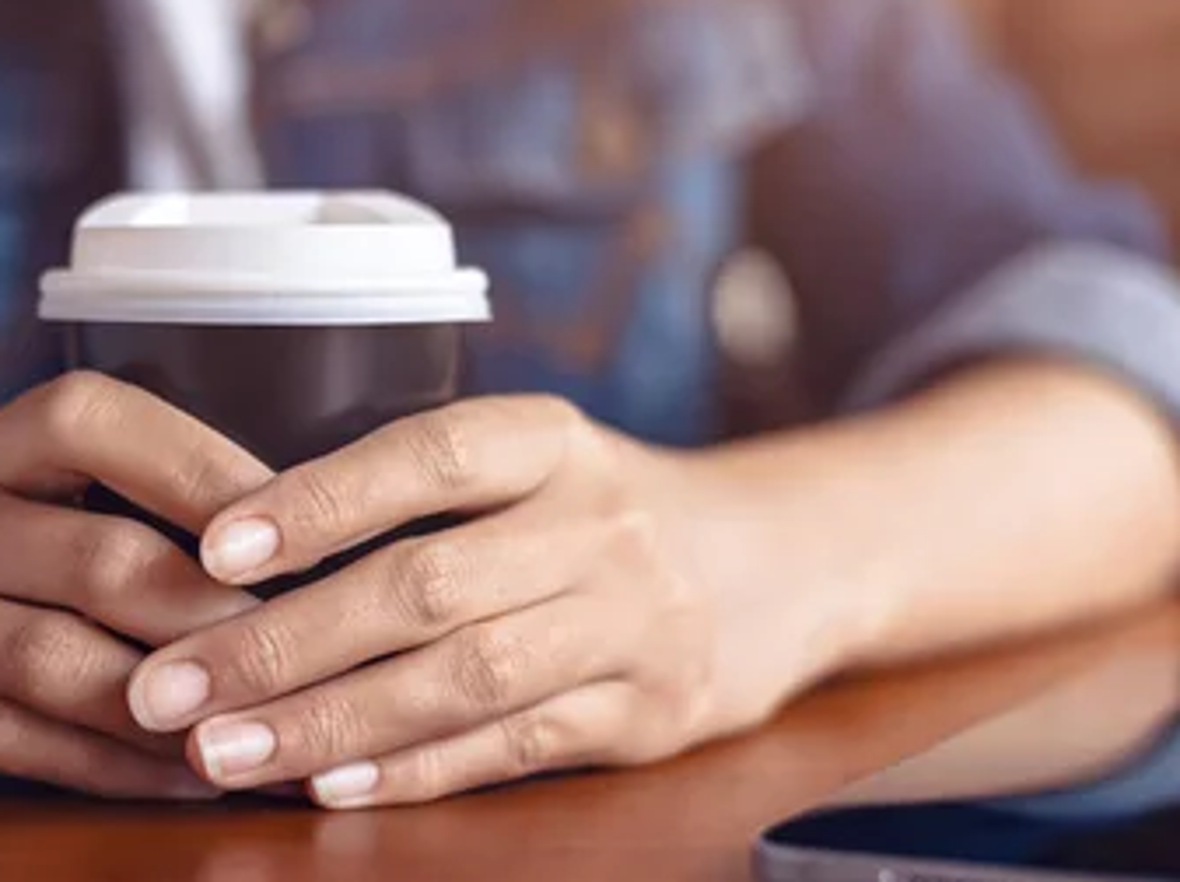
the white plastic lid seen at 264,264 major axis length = 0.089 metres
